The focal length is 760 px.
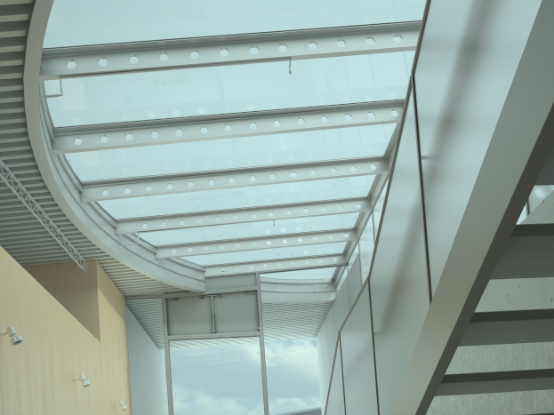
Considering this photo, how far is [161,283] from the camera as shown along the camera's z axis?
1550cm

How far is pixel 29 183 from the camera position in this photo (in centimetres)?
1011

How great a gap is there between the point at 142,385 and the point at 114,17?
9379 mm

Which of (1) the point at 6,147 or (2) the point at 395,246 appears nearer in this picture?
(2) the point at 395,246

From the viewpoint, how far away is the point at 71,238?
40.5ft

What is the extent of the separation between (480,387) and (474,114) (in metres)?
1.41

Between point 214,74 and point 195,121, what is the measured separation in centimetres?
110

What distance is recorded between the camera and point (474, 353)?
7429mm

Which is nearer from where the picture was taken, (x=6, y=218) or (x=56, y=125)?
(x=56, y=125)

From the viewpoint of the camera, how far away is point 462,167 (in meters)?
2.63

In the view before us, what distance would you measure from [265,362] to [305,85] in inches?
304

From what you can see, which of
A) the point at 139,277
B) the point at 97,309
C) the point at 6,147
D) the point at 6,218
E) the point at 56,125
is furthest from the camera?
the point at 139,277

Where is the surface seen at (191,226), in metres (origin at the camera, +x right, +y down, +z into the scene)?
(-1.42, 0.34, 13.25)

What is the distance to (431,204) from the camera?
3.05 meters

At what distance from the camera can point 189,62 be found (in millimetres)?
8474

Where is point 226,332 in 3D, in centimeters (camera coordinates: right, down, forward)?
(-110, 258, 1613)

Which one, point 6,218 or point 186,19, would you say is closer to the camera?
point 186,19

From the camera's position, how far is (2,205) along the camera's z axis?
10.7 meters

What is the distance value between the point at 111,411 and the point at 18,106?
6587mm

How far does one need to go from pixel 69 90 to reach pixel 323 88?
2.85 metres

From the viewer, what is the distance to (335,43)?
8.62 meters

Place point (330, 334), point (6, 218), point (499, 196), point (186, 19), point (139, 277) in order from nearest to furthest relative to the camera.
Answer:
point (499, 196) < point (186, 19) < point (6, 218) < point (139, 277) < point (330, 334)

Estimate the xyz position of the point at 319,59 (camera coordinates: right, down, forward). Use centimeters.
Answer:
(49, -152, 913)
